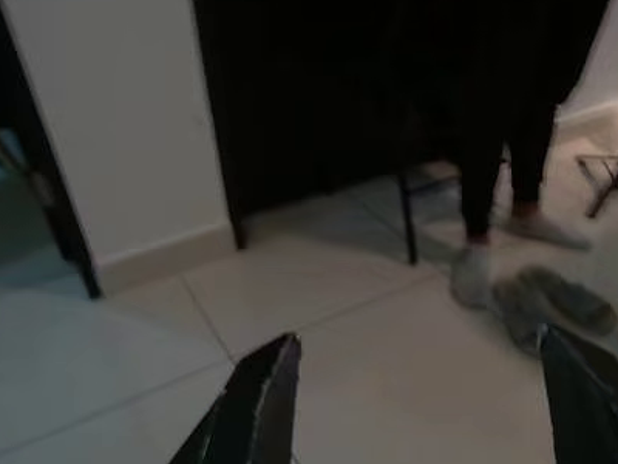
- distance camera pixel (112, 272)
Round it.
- 1.4 metres
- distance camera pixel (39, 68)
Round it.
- 1.1 metres
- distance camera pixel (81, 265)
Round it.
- 1.3 metres
